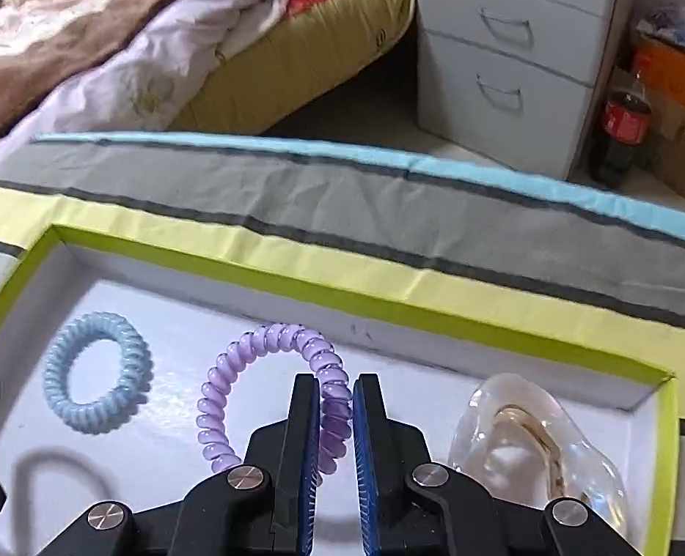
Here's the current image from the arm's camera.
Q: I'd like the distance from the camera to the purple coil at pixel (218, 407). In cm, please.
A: 12.9 centimetres.
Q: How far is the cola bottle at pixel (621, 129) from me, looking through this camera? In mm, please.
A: 756 millimetres.
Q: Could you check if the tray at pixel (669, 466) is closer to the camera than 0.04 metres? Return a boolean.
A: False
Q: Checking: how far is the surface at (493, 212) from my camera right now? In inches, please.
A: 8.3 inches.
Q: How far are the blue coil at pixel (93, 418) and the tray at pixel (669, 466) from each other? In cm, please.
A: 21.2 centimetres.
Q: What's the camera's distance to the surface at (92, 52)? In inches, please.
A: 21.3 inches.
